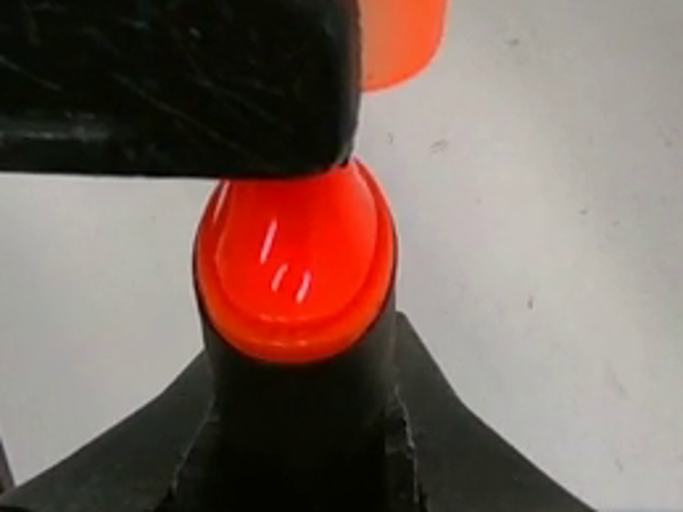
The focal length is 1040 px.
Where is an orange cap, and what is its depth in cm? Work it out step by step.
Pixel: (294, 252)
Edge pixels: (199, 283), (394, 251)
Apparent span = sqrt((394 - 199)**2 + (283 - 251)**2) = 198 px
True span ~ 1.7 cm
Depth = focal length * true span / apparent span = 1040 * 1.7 / 198 = 8.9 cm
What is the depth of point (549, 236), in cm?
34.0
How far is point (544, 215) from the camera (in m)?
0.343
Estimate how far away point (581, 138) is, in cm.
34.7
